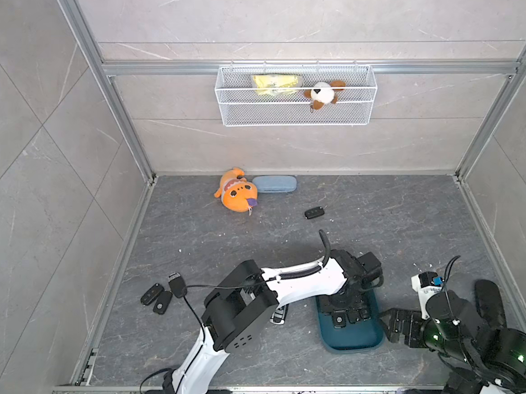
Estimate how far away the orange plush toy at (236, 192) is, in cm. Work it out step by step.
Endpoints: (224, 205), (249, 180)
Real size ≈ 12.0 cm
Size in the image = √((249 − 224)² + (205 − 180)²) = 35 px
Focal length ≈ 330 px
Depth = focal length × real size / size in the image = 330 × 12.0 / 35 = 113.1 cm
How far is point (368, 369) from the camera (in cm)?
80.9
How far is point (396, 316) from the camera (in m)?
0.64
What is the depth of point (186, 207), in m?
1.14
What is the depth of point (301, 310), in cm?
90.3
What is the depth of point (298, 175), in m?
1.24
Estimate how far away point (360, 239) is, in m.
1.05
